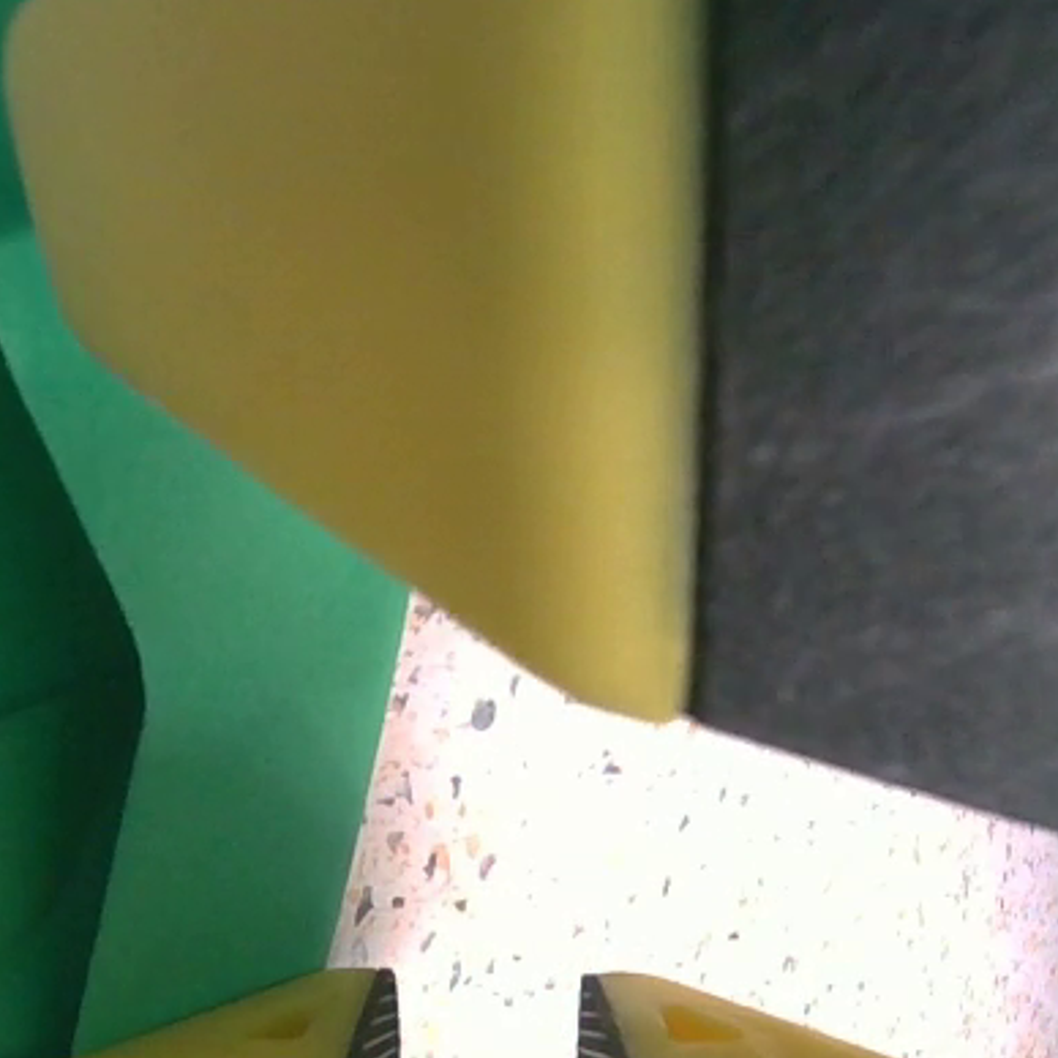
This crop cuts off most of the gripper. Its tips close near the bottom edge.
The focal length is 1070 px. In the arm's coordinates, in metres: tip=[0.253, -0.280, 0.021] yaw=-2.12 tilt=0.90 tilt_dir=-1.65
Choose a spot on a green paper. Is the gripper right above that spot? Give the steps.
Green paper: pixel (268, 623)
Going straight down, the gripper lands at: (380, 978)
Offset right in the picture ≈ -0.017 m
Offset up in the picture ≈ 0.036 m
Picture right, in the arm's axes = (cos(yaw), sin(yaw)) = (cos(-2.12), sin(-2.12)) = (-0.522, -0.853)
Picture up, in the arm's axes = (-sin(yaw), cos(yaw)) = (0.853, -0.522)
Move = offset right × picture right + offset up × picture up = -0.017 × (-0.522, -0.853) + 0.036 × (0.853, -0.522) = (0.040, -0.004) m
New position = tip + move = (0.253, -0.280) + (0.040, -0.004) = (0.293, -0.284) m
Length of the move = √(0.040² + (-0.004)²) = 0.040 m
Lined up (within 0.02 m)? 0.040 ≥ 0.02, so no
